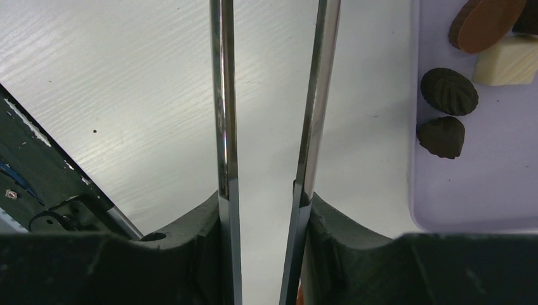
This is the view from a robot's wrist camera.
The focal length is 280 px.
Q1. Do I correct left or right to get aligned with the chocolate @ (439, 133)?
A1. right

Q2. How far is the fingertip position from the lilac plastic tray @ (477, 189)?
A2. about 18.0 cm

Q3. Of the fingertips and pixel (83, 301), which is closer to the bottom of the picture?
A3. pixel (83, 301)

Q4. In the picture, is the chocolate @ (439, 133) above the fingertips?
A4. yes

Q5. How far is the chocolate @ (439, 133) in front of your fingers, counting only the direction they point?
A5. about 3.9 cm

